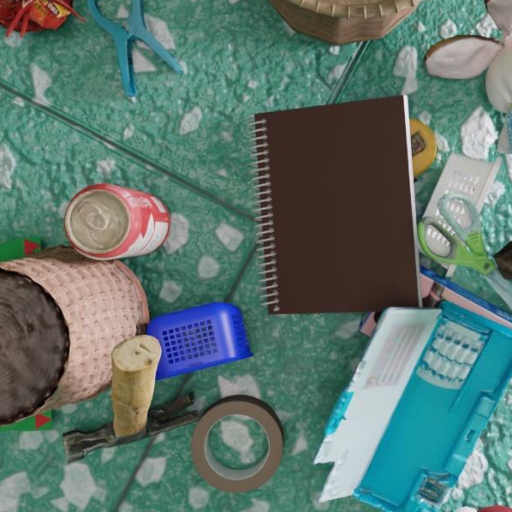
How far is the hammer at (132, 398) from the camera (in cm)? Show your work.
Edges: (63, 438), (194, 395)
True size parallel to the image plane ≈ 11.8 cm
Apparent size = √((194 − 63)² + (438 − 395)²) = 138 px
Focal length ≈ 790 px
Distance from the camera = focal length × true size ÷ apparent size = 790 × 11.8 ÷ 138 = 67.6 cm
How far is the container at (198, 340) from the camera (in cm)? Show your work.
Edges: (147, 334), (241, 311)
True size parallel to the image plane ≈ 9.5 cm
Apparent size = √((241 − 147)² + (334 − 311)²) = 97 px
Distance from the camera = focal length × true size ÷ apparent size = 790 × 9.5 ÷ 97 = 77.4 cm
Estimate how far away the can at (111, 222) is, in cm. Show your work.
Edges: (63, 222), (170, 222)
True size parallel to the image plane ≈ 10.1 cm
Apparent size = 170 − 63 = 107 px
Distance from the camera = focal length × true size ÷ apparent size = 790 × 10.1 ÷ 107 = 74.6 cm
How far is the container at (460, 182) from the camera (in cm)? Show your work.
Edges: (480, 160), (438, 253)
True size parallel to the image plane ≈ 10.5 cm
Apparent size = √((480 − 438)² + (253 − 160)²) = 102 px
Distance from the camera = focal length × true size ÷ apparent size = 790 × 10.5 ÷ 102 = 81.3 cm
